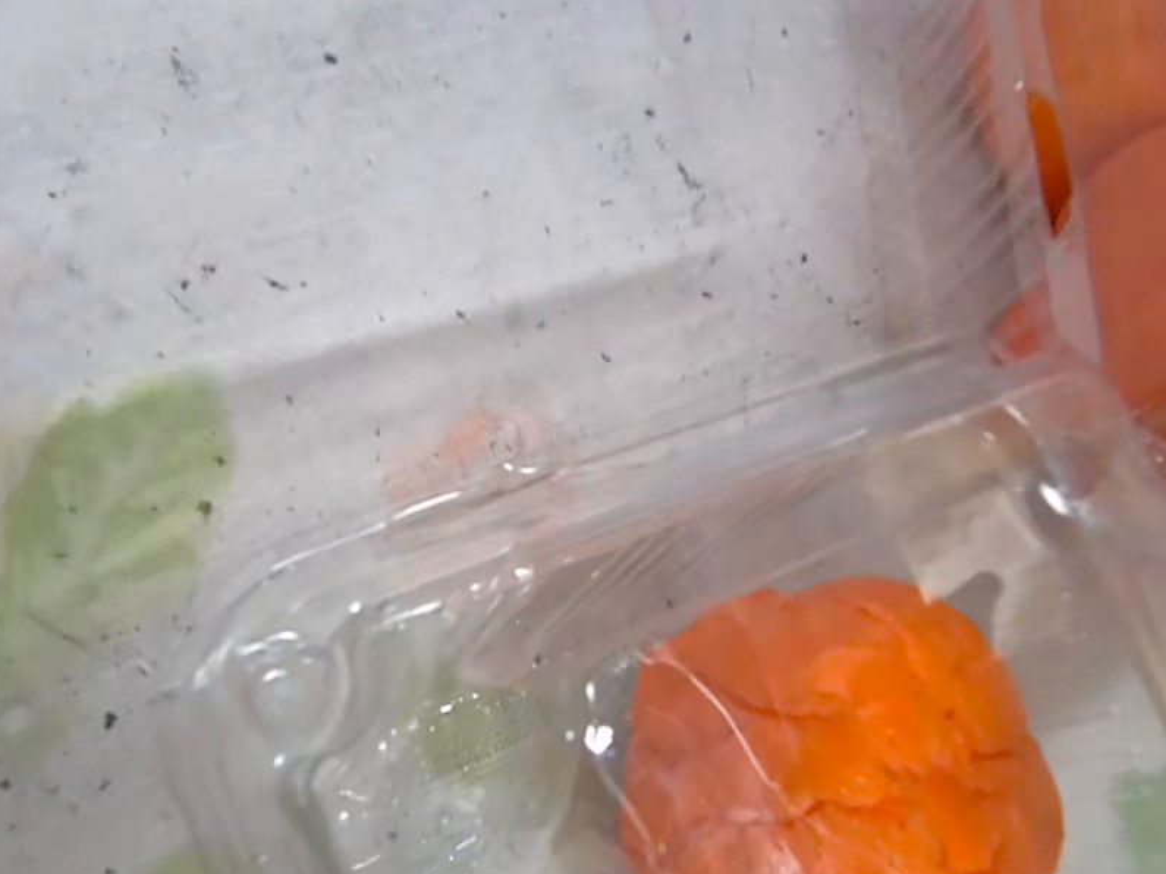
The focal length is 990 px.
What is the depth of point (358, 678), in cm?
15.5
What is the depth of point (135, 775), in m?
0.14
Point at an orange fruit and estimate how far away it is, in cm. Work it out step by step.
Pixel: (842, 808)
Edge pixels: (623, 791), (1061, 822)
Span in the image = √((1061 - 623)² + (822 - 791)²) = 439 px
Physical span ≈ 6.7 cm
Distance from the camera = focal length · physical span / span in the image = 990 · 6.7 / 439 = 15.1 cm
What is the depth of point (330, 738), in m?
0.15
